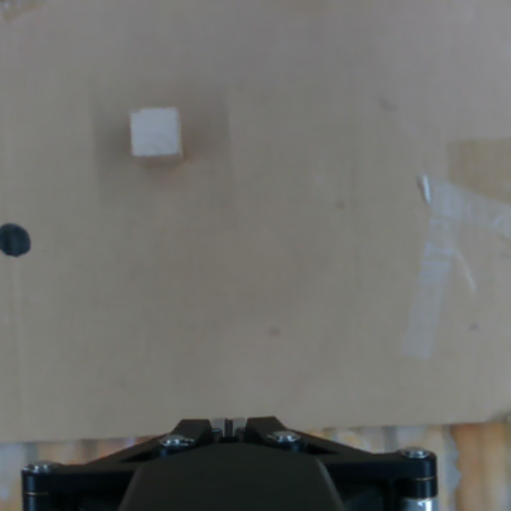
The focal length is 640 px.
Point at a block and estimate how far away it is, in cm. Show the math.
Position in the image: (158, 149)
Endpoints: (156, 108), (156, 163)
Size in pixels = 163 - 108 = 55 px
Real size ≈ 3.3 cm
Distance from the camera = focal length · real size / size in pixels = 640 · 3.3 / 55 = 38.4 cm
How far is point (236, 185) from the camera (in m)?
0.42
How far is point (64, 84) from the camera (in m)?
0.41
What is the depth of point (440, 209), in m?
0.42
